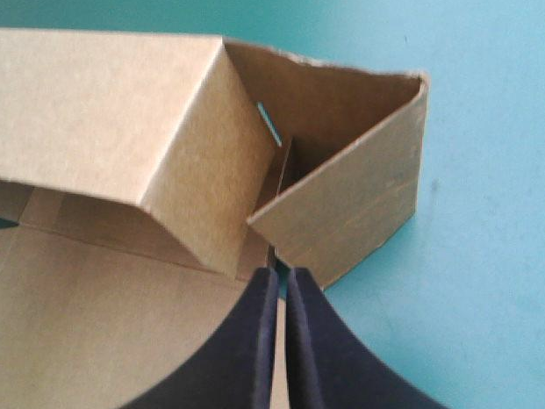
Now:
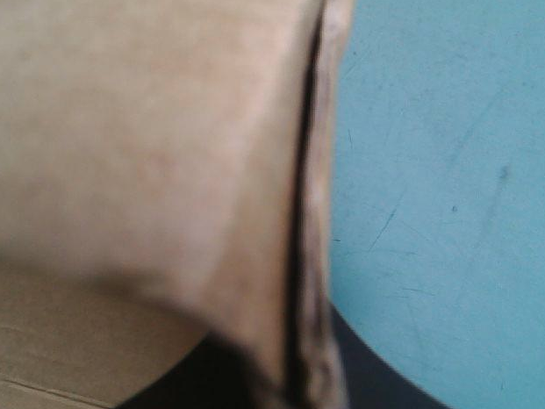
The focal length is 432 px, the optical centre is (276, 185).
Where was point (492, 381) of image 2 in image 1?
[455, 347]
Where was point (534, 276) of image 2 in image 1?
[471, 259]
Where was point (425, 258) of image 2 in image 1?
[385, 260]
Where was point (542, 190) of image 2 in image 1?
[464, 195]
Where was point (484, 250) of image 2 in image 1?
[428, 246]
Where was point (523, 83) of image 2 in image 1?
[434, 124]
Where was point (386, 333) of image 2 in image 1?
[365, 321]
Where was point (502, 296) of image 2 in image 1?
[449, 278]
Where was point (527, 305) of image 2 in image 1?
[470, 283]
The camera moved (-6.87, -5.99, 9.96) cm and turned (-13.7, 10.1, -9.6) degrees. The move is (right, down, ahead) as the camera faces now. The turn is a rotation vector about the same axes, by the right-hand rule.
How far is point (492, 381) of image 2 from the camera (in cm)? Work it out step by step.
In image 1: (455, 347)
Lens distortion: small
Corrected for the turn = (455, 347) rotated by (13.7, -10.1, 9.6) degrees = (345, 250)
Shift in x = 345 - 492 = -147 px
Pixels from centre = 345 - 276 = 69 px
Depth = (focal length * move right - pixels from centre * move ahead) / shift = (432 * (-6.87) - 69 * 9.96) / (-147) = (-2967.84 - 687.24) / (-147) = -3655.08 / (-147) = 24.9 cm
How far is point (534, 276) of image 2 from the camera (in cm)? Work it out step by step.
In image 1: (471, 259)
Lens distortion: small
Corrected for the turn = (471, 259) rotated by (13.7, -10.1, 9.6) degrees = (377, 177)
Shift in x = 377 - 534 = -157 px
Pixels from centre = 377 - 276 = 101 px
Depth = (focal length * move right - pixels from centre * move ahead) / shift = (432 * (-6.87) - 101 * 9.96) / (-157) = (-2967.84 - 1005.96) / (-157) = -3973.8 / (-157) = 25.3 cm
